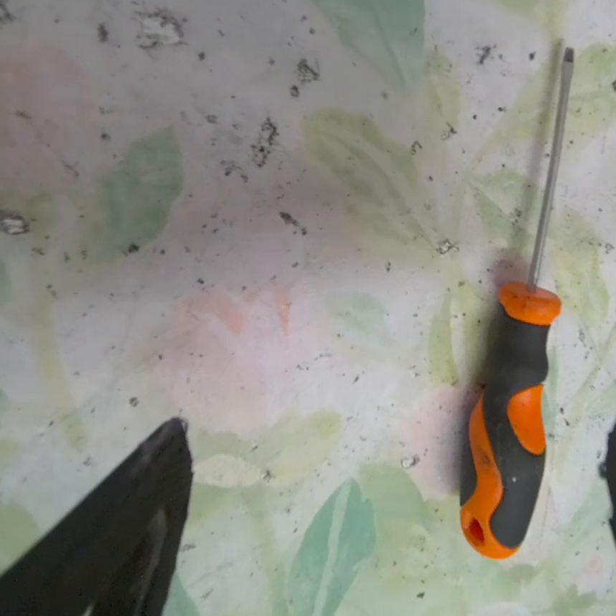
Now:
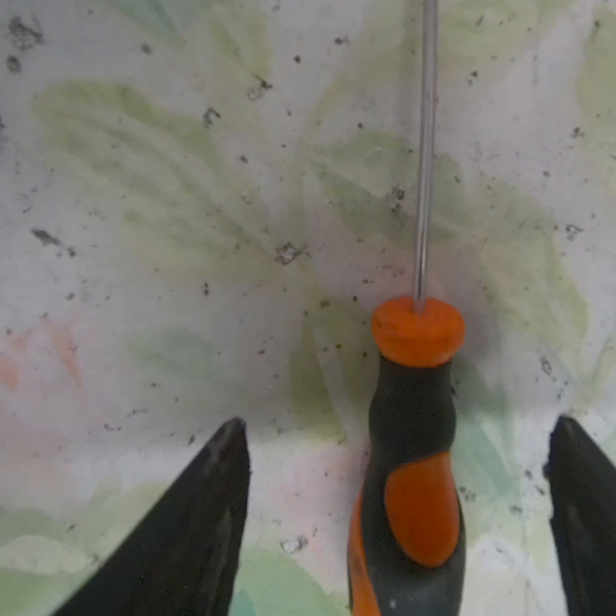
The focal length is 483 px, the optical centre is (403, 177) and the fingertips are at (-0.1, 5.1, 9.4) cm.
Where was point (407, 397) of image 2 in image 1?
[528, 345]
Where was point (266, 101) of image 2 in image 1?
[451, 141]
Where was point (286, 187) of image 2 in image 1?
[453, 200]
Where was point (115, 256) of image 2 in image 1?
[333, 237]
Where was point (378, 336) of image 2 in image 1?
[511, 304]
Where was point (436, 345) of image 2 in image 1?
[549, 312]
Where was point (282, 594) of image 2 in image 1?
[394, 501]
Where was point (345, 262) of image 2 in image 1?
[479, 256]
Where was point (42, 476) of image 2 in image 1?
[242, 405]
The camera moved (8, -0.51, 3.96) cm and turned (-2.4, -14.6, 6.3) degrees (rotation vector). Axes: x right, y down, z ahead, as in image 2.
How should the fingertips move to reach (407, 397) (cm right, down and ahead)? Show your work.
Match in image 1: (528, 345)
Lens distortion: small
With the camera's turn undone = (528, 345) rotated by (2.4, 14.6, -6.3) degrees = (688, 317)
Disparity in x = 688 - 407 = 281 px
Pixels from centre = 688 - 403 = 285 px
Depth = (focal length * move right - pixels from centre * move ahead) / disparity = (483 * 8 - 285 * 3.96) / 281 = (3864 - 1128.6) / 281 = 2735.4 / 281 = 9.7 cm
Right of the camera: about 0.1 cm
Down from the camera: about 4.1 cm
Offset = (right, down, depth) - fingertips = (0.1, 4.1, 9.7) - (-0.1, 5.1, 9.4) = (0.2, -1.0, 0.3) cm
Is that point where the fingertips would close? maybe
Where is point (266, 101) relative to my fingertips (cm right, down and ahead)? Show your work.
Match in image 1: (451, 141)
Lens distortion: small
With the camera's turn undone = (451, 141) rotated by (2.4, 14.6, -6.3) degrees = (576, 105)
Disparity in x = 576 - 266 = 310 px
Pixels from centre = 576 - 403 = 173 px
Depth = (focal length * move right - pixels from centre * move ahead) / disparity = (483 * 8 - 173 * 3.96) / 310 = (3864 - 685.08) / 310 = 3178.92 / 310 = 10.3 cm
Right of the camera = (x - centre x) * depth / focal length = (266 - 403) * 10.3 / 483 = -2.9 cm
Down from the camera = (y - centre y) * depth / focal length = (101 - 177) * 10.3 / 483 = -1.6 cm
Offset = (right, down, depth) - fingertips = (-2.9, -1.6, 10.3) - (-0.1, 5.1, 9.4) = (-2.8, -6.7, 0.9) cm
Is that point where the fingertips would close? no
